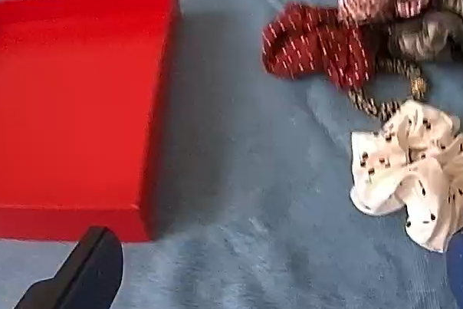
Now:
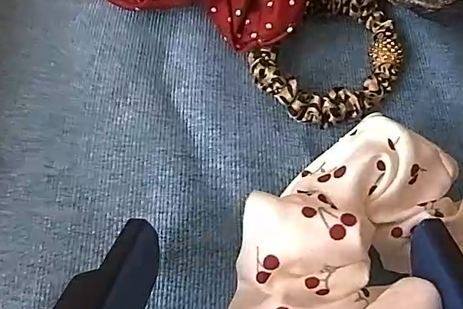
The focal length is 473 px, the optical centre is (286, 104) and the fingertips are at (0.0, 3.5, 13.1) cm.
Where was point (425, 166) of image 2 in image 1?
[432, 120]
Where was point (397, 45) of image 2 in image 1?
[424, 80]
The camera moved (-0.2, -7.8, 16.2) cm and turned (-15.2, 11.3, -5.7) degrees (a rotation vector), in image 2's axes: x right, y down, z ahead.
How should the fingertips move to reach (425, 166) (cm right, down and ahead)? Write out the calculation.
In image 1: (432, 120)
Lens distortion: small
Without the rotation = (432, 120) rotated by (15.2, -11.3, 5.7) degrees = (340, 4)
Parallax in y = 4 - 166 = -162 px
Pixels from centre = 4 - 104 = -100 px
Depth = (focal length × move down - pixels from centre × move ahead) / parallax = (473 × (-7.8) - (-100) × 16.2) / (-162) = (-3689.4 - (-1620)) / (-162) = -2069.4 / (-162) = 12.8 cm
Right of the camera = (x - centre x) × depth / focal length = (425 - 286) × 12.8 / 473 = 3.8 cm
Down from the camera = (y - centre y) × depth / focal length = (166 - 104) × 12.8 / 473 = 1.7 cm
Offset = (right, down, depth) - fingertips = (3.8, 1.7, 12.8) - (0.0, 3.5, 13.1) = (3.8, -1.8, -0.3) cm
Between the fingers? maybe
